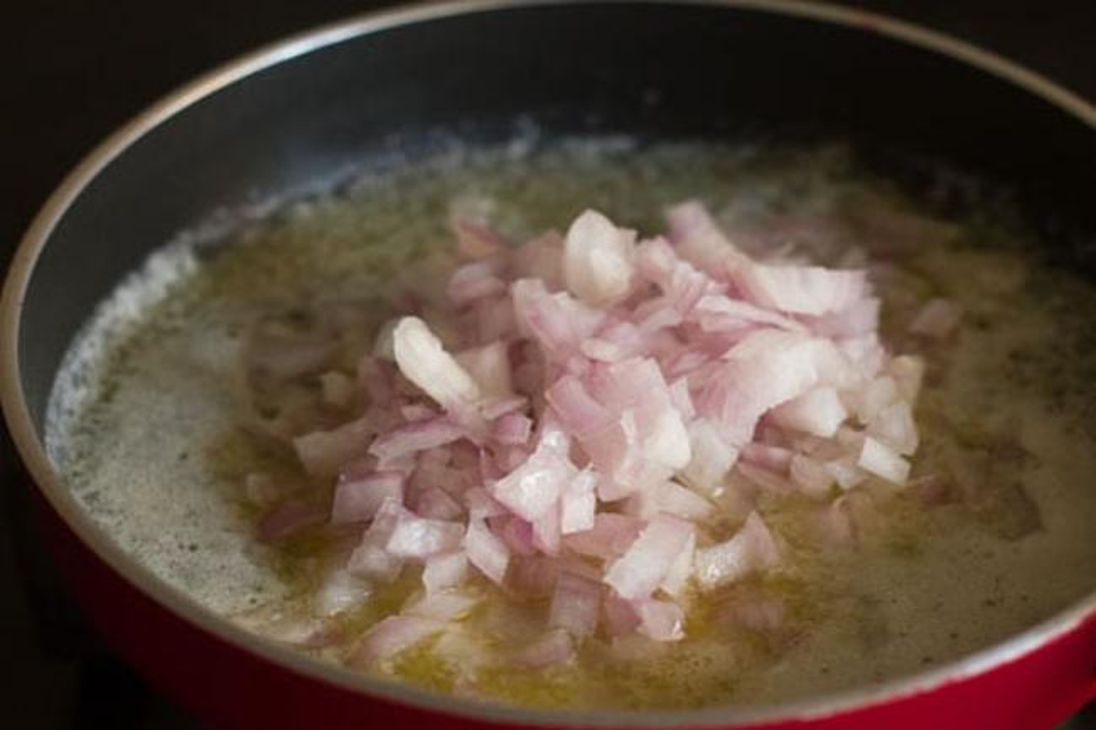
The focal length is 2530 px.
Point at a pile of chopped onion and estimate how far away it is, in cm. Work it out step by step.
Position in the image: (602, 425)
Edge pixels: (263, 526), (951, 324)
Apparent size = √((951 - 263)² + (526 - 324)²) = 717 px
Real size ≈ 11.8 cm
Distance = focal length · real size / apparent size = 2530 · 11.8 / 717 = 41.6 cm
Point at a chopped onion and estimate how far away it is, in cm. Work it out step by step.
Position in the image: (597, 258)
Edge pixels: (592, 211), (602, 304)
Apparent size = √((602 - 592)² + (304 - 211)²) = 94 px
Real size ≈ 1.6 cm
Distance = focal length · real size / apparent size = 2530 · 1.6 / 94 = 43.1 cm
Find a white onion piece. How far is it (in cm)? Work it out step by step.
Position in the image: (800, 287)
Edge pixels: (736, 282), (865, 292)
Apparent size = √((865 - 736)² + (292 - 282)²) = 129 px
Real size ≈ 2.2 cm
Distance = focal length · real size / apparent size = 2530 · 2.2 / 129 = 43.1 cm
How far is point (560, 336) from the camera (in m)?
0.420
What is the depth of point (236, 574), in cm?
40.9
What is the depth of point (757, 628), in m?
0.397
